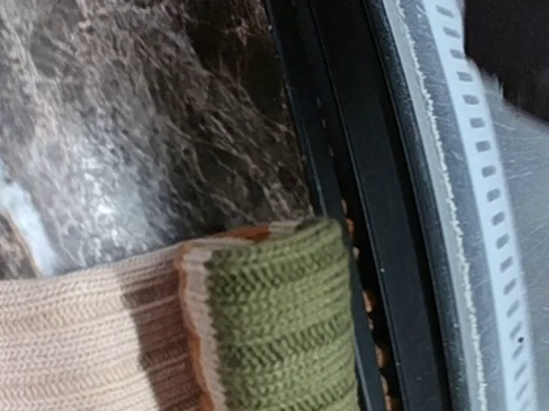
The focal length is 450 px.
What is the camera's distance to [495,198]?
187 mm

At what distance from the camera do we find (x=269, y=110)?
0.372ft

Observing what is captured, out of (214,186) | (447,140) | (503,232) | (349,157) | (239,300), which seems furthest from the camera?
(503,232)

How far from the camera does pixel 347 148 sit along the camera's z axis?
0.429 feet

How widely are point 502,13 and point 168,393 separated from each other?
9.1 centimetres

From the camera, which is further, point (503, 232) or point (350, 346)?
point (503, 232)

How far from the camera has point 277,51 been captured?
0.119 meters

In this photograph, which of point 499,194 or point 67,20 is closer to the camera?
point 67,20

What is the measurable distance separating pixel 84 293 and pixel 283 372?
0.037 meters

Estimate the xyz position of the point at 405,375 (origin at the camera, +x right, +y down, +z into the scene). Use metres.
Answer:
(0.041, 0.053, 0.131)

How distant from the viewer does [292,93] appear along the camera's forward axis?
11.9cm

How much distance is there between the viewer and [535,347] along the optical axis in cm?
20.1

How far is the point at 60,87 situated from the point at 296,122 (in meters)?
0.062

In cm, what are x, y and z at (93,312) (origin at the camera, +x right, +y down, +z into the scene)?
(-3.2, 1.8, 7.3)

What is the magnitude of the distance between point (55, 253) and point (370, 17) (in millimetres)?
129

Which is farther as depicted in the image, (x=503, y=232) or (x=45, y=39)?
(x=503, y=232)

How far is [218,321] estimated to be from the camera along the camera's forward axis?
7.0cm

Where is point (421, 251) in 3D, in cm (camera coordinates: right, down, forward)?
(5.0, 1.5, 14.7)

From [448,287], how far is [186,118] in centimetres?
11.2

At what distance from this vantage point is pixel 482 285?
16.5 centimetres

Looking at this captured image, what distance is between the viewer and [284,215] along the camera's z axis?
0.364 ft

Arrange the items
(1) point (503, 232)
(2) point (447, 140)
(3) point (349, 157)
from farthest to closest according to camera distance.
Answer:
(1) point (503, 232) > (2) point (447, 140) > (3) point (349, 157)

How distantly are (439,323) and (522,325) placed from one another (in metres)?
0.077
